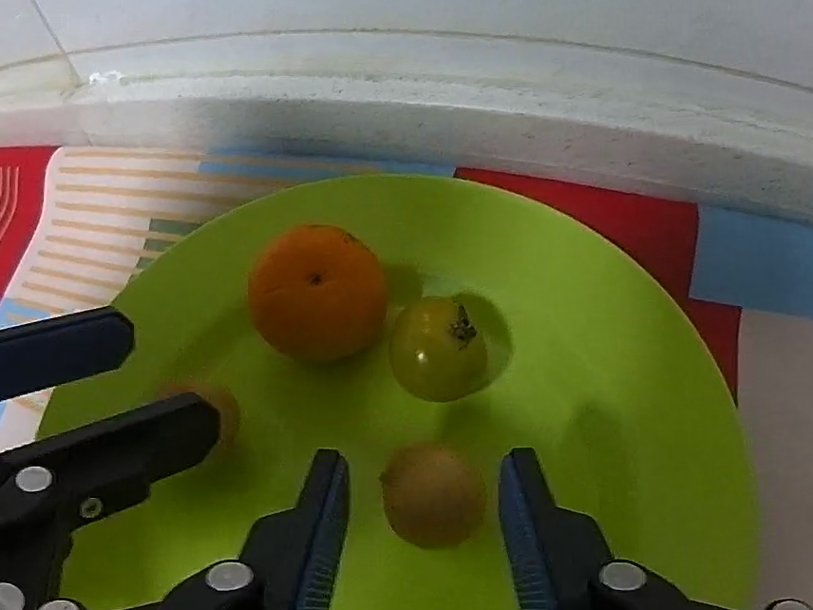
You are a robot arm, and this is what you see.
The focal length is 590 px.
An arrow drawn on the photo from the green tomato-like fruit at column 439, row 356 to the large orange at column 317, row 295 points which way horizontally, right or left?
left
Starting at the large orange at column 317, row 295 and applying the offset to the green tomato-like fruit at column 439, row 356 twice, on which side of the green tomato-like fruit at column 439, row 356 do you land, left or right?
right
